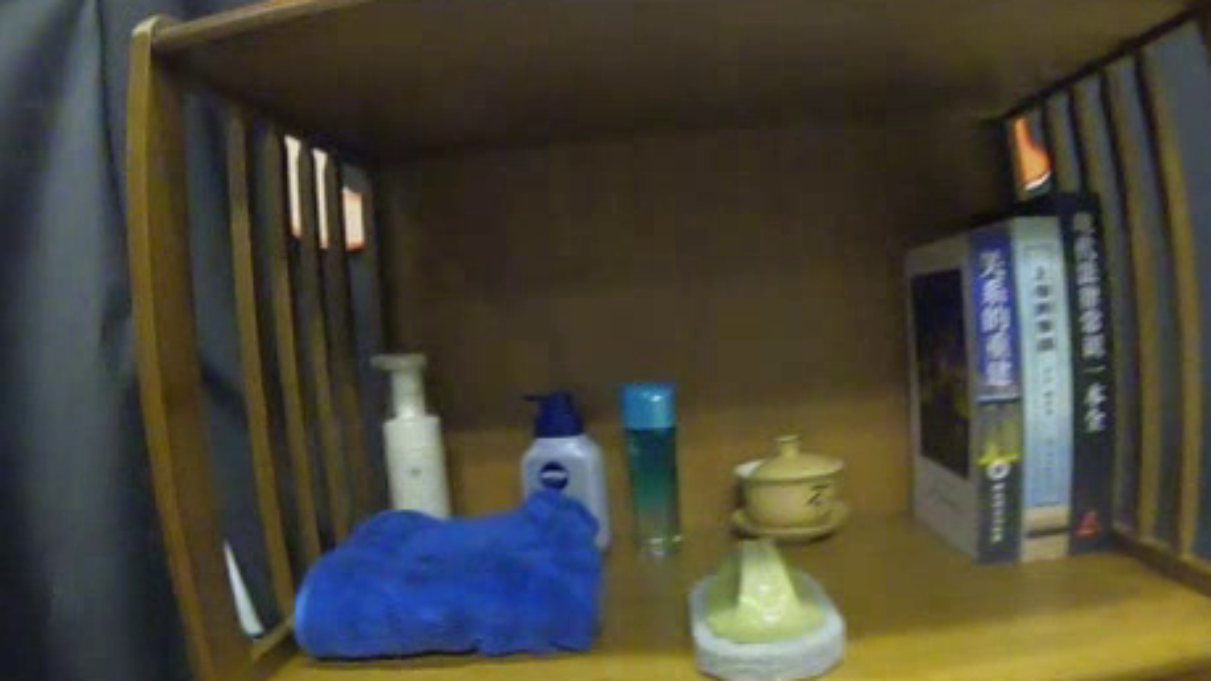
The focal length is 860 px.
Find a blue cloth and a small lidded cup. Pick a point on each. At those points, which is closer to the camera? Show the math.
Blue cloth: pixel (452, 584), depth ≈ 43.7 cm
Small lidded cup: pixel (792, 486), depth ≈ 61.4 cm
Depths: 43.7 < 61.4
Closer: blue cloth
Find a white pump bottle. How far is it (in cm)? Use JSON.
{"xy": [412, 439], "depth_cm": 63.4}
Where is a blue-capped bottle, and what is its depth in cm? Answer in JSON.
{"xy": [565, 460], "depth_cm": 63.4}
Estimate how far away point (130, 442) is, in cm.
115.1
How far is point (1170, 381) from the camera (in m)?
0.447
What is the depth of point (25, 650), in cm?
90.6
